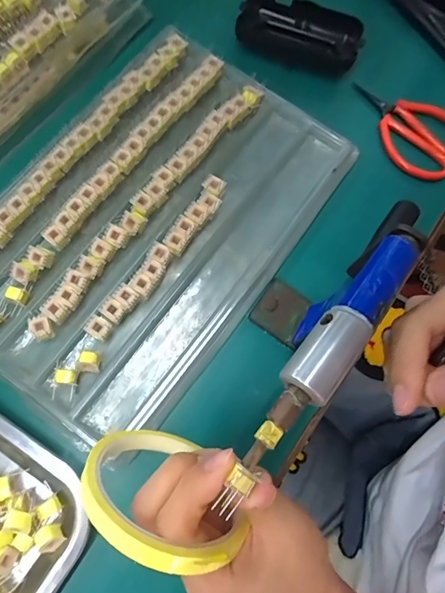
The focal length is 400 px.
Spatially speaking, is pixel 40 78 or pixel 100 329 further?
pixel 40 78

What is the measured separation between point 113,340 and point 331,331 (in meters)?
0.177

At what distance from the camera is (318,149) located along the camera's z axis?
1.189 ft

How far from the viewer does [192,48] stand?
1.213ft

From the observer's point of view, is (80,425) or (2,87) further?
(2,87)

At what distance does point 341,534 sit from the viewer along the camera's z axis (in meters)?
0.409

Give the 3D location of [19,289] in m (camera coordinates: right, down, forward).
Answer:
(-0.152, -0.005, 0.284)

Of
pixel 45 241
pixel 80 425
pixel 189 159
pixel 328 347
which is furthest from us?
pixel 189 159

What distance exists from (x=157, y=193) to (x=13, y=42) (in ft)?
0.543

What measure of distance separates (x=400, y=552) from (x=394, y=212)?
1.013ft

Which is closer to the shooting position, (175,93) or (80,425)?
(80,425)

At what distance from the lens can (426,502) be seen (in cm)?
37.6

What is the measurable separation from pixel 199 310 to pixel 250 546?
16.8 cm

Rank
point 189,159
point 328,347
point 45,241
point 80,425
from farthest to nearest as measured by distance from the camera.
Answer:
point 189,159 > point 45,241 > point 80,425 > point 328,347

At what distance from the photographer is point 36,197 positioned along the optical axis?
304 mm

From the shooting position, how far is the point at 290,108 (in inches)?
14.35

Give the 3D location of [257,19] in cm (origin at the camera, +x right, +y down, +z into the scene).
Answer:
(3.0, -25.7, 39.1)

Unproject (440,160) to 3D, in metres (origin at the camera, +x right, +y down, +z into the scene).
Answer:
(0.189, -0.118, 0.379)

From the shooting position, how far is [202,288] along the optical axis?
319 millimetres

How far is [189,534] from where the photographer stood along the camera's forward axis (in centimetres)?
17.1

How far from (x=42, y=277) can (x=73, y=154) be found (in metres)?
0.104

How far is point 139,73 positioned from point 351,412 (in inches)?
15.98

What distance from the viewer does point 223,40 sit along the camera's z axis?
1.302 feet
